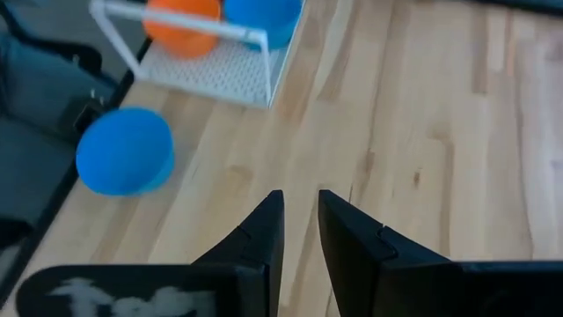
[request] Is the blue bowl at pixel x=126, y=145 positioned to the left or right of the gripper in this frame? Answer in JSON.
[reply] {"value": "left"}
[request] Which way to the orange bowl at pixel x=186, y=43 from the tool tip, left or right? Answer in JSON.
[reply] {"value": "left"}
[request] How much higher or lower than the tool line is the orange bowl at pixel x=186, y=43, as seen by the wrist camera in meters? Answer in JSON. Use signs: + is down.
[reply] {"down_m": -0.065}
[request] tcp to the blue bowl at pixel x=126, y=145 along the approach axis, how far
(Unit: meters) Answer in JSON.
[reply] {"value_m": 0.287}
